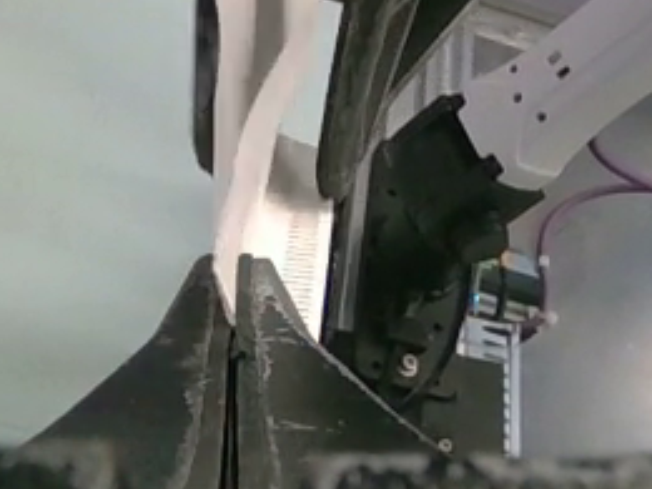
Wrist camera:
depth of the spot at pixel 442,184 The spot at pixel 442,184 appears at a camera distance of 58.9 cm.
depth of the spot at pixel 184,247 The spot at pixel 184,247 appears at a camera distance of 65.6 cm.
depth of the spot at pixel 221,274 The spot at pixel 221,274 appears at a camera distance of 13.7 cm.
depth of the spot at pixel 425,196 The spot at pixel 425,196 appears at a camera distance of 59.9 cm.
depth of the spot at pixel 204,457 The spot at pixel 204,457 appears at a camera distance of 7.9 cm.
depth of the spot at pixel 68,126 The spot at pixel 68,126 appears at a camera distance of 67.6 cm.
